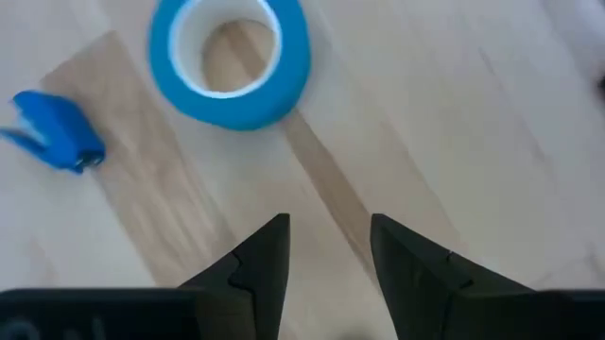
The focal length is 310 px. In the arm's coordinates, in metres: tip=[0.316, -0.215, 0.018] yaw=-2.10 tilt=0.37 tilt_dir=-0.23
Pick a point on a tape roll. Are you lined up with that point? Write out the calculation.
Tape roll: pixel (244, 109)
Spot straight below the gripper: (334, 216)
Offset right in the picture: about -0.033 m
Offset up in the picture: about 0.043 m
Picture right, in the arm's axes = (cos(yaw), sin(yaw)) = (cos(-2.10), sin(-2.10)) = (-0.505, -0.863)
Picture up, in the arm's axes = (-sin(yaw), cos(yaw)) = (0.863, -0.505)
Move = offset right * picture right + offset up * picture up = -0.033 * (-0.505, -0.863) + 0.043 * (0.863, -0.505) = (0.054, 0.007) m
Goal = tip + move = (0.316, -0.215) + (0.054, 0.007) = (0.370, -0.208) m
Distance to move = sqrt(0.054^2 + 0.007^2) = 0.054 m
Lined up (within 0.02 m)? 0.054 >= 0.02, so no
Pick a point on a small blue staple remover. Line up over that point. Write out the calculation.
Small blue staple remover: pixel (58, 137)
Spot straight below the gripper: (334, 216)
Offset right in the picture: about -0.117 m
Offset up in the picture: about 0.035 m
Picture right, in the arm's axes = (cos(yaw), sin(yaw)) = (cos(-2.10), sin(-2.10)) = (-0.505, -0.863)
Picture up, in the arm's axes = (-sin(yaw), cos(yaw)) = (0.863, -0.505)
Move = offset right * picture right + offset up * picture up = -0.117 * (-0.505, -0.863) + 0.035 * (0.863, -0.505) = (0.089, 0.083) m
Goal = tip + move = (0.316, -0.215) + (0.089, 0.083) = (0.405, -0.132) m
Distance to move = sqrt(0.089^2 + 0.083^2) = 0.122 m
Lined up to begin with (within 0.02 m)? 0.122 >= 0.02, so no
